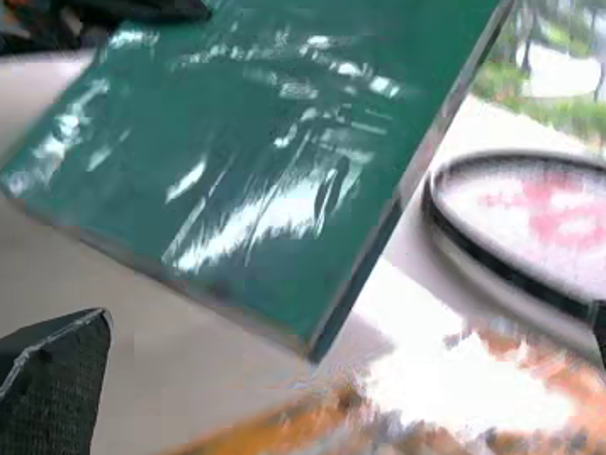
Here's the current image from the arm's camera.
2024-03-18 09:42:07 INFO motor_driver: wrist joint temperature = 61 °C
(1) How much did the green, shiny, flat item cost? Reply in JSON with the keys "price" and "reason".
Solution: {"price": null, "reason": "The photo doesn't show what it cost, so I can't tell."}
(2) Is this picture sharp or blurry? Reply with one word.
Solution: Blurry
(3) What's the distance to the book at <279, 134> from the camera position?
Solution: 26.0cm
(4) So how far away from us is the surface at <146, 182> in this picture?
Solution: 25.7cm
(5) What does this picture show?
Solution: A shiny green rectangular item is tilted above a pale surface, with a dark-rimmed round object with pink markings to the right and something orange and brown at the bottom.
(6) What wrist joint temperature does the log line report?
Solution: 61 °C
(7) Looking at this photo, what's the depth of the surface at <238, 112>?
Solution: 27.0cm
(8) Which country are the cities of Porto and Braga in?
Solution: Porto and Braga are both in Portugal.
